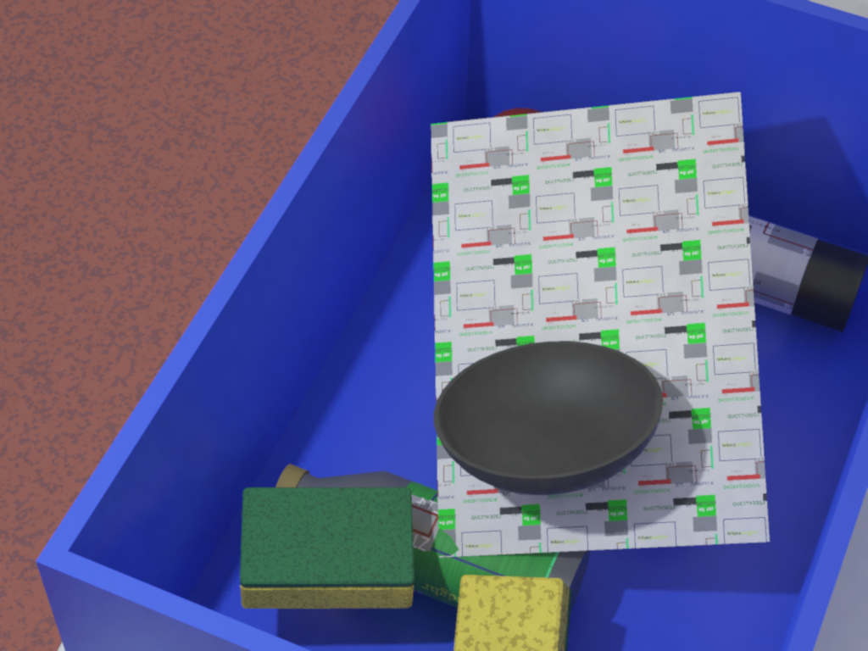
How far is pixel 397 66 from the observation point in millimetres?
1228

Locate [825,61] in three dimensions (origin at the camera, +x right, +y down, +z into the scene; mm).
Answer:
(276, -186, 1252)

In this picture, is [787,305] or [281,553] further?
[787,305]

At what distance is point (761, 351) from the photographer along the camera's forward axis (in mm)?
1320

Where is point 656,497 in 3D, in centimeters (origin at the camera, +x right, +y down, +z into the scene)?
(14.0, 10.8, 111.9)

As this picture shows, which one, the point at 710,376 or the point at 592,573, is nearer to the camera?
the point at 710,376

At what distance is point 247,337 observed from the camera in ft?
3.687

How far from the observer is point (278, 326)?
1175 millimetres

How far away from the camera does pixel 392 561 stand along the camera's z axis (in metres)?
1.093

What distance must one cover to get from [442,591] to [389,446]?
14.7 centimetres

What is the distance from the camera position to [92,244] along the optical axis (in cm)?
225.2

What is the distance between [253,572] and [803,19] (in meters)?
0.537

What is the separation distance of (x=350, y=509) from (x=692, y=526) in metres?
0.214

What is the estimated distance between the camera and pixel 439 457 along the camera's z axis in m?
1.159

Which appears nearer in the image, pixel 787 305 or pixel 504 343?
pixel 504 343

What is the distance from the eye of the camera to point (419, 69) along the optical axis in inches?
50.42

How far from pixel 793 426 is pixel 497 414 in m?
0.261
